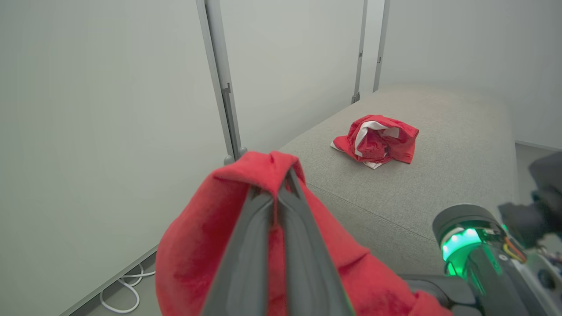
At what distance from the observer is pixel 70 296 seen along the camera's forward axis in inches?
20.48

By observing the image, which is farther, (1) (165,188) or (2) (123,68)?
(1) (165,188)

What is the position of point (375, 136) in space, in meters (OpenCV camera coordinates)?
(0.206, -0.034, 0.468)

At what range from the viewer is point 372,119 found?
0.444m

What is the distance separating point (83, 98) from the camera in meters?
0.452

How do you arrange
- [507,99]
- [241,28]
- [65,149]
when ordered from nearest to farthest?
[65,149] < [241,28] < [507,99]

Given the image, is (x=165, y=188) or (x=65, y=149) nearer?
(x=65, y=149)

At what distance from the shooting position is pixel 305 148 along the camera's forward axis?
607 mm

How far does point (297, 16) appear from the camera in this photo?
886 millimetres

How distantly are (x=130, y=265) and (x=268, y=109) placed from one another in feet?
2.398

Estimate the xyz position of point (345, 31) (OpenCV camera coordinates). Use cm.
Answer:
(36.5, -68.7, 121.0)

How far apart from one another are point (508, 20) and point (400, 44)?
487 mm

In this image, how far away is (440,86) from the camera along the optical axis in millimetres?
1061

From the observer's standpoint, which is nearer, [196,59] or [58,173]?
[58,173]

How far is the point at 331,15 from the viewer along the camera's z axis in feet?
3.511

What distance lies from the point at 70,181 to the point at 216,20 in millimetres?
577

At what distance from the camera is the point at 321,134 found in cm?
66.0

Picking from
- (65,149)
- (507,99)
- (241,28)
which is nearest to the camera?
(65,149)

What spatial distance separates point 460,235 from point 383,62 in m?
1.510

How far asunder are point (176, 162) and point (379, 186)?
22.83 inches

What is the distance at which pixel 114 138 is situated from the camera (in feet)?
1.704

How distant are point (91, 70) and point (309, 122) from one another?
0.970 meters

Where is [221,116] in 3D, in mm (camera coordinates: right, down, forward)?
(-211, -127, 755)
